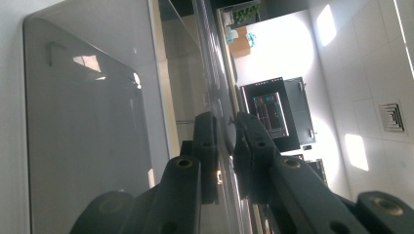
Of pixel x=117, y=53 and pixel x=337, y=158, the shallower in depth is pixel x=117, y=53.
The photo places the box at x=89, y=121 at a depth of 19.7 centimeters.
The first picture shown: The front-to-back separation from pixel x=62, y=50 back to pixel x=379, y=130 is 255.7 centimeters.
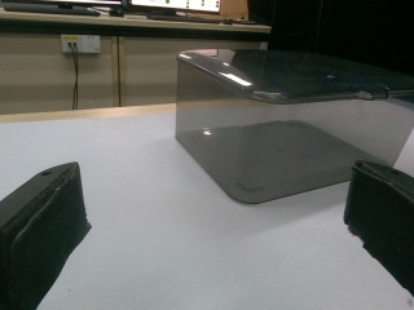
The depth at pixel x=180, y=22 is 145.1 centimeters.
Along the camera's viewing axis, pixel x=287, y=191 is 26.5 centimeters out.
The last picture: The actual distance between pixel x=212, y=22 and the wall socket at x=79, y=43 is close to 80.8 centimeters.
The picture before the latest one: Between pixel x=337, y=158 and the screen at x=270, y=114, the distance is 274.8 centimeters.
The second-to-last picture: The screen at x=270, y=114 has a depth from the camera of 171.9 centimeters.
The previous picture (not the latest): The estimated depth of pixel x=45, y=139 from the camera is 15.1 centimeters.
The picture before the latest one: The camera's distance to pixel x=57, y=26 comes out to 18.3 centimeters.
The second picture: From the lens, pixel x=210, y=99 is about 26.3 centimeters away.
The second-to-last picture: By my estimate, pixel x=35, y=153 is 14.1 centimeters from the camera.
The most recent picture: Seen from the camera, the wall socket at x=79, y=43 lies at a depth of 124.1 centimeters.
